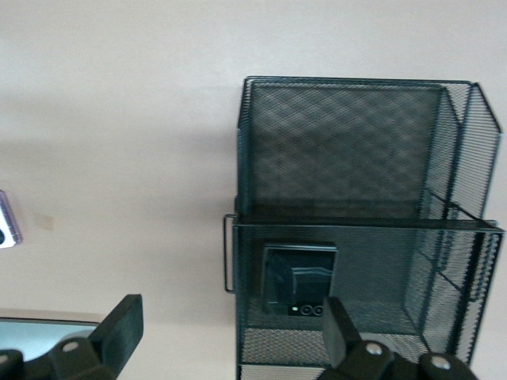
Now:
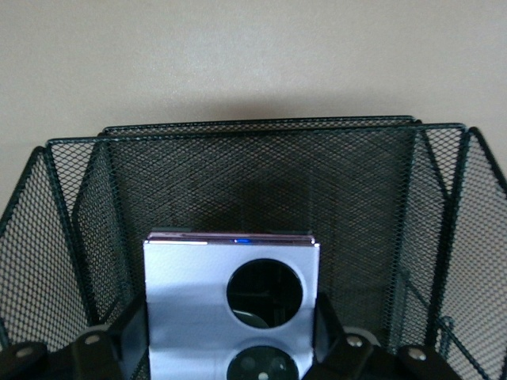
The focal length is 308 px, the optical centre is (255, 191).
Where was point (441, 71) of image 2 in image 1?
[460, 57]
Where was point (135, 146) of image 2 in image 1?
[268, 92]
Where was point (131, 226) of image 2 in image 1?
[256, 144]
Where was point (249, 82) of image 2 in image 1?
[342, 57]
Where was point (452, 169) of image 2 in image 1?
[462, 108]
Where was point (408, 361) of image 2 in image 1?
on the gripper
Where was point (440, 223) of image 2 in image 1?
[453, 142]
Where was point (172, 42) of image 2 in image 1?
[299, 30]
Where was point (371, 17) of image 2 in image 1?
[419, 21]
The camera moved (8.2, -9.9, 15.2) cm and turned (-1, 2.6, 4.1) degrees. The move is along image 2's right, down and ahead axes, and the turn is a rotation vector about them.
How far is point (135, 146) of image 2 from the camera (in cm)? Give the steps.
Match in image 1: (268, 92)
Lens distortion: small
Corrected for the turn = (268, 92) rotated by (1, -2.6, -4.1) degrees = (247, 86)
Shift in x = 247 - 135 = 112 px
Pixels from centre = 247 - 255 = -8 px
Depth = (focal length × move right - pixels from centre × move ahead) / shift = (308 × 8.2 - (-8) × 15.2) / 112 = (2525.6 - (-121.6)) / 112 = 2647.2 / 112 = 23.6 cm
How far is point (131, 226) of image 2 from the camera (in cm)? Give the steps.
Match in image 1: (256, 144)
Lens distortion: small
Corrected for the turn = (256, 144) rotated by (1, -2.6, -4.1) degrees = (238, 139)
Shift in x = 238 - 131 = 107 px
Pixels from centre = 238 - 255 = -17 px
Depth = (focal length × move right - pixels from centre × move ahead) / shift = (308 × 8.2 - (-17) × 15.2) / 107 = (2525.6 - (-258.4)) / 107 = 2784 / 107 = 26.0 cm
